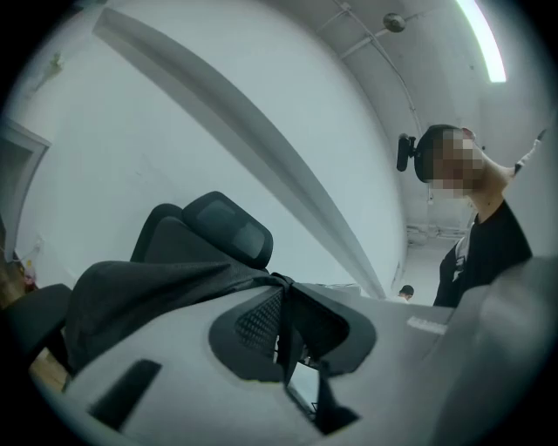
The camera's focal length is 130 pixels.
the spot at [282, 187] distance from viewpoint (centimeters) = 67.8
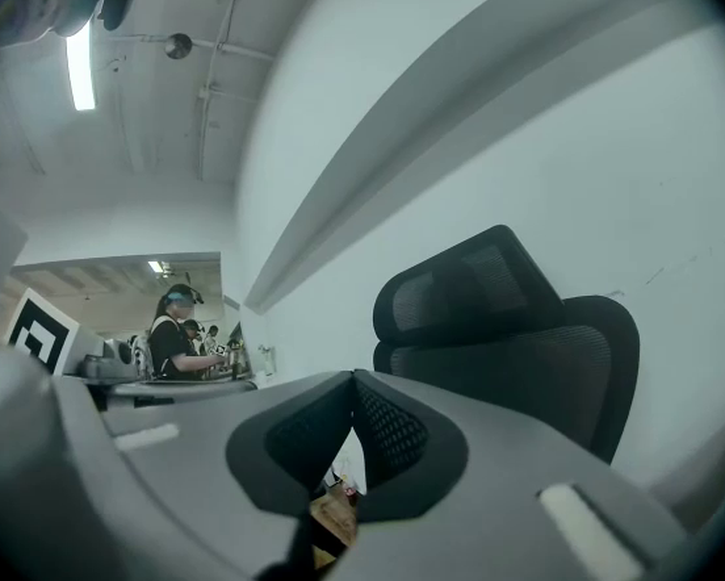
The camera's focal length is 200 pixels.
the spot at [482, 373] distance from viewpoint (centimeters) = 32.1
